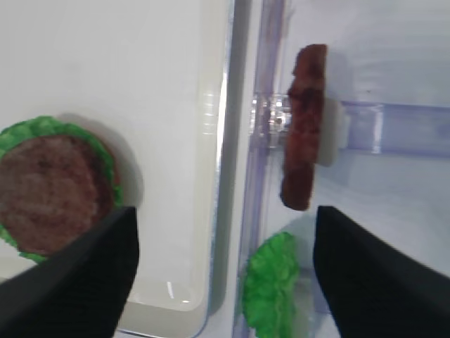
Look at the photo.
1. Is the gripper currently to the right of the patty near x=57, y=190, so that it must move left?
Yes
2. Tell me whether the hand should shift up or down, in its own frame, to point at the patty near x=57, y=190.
Down
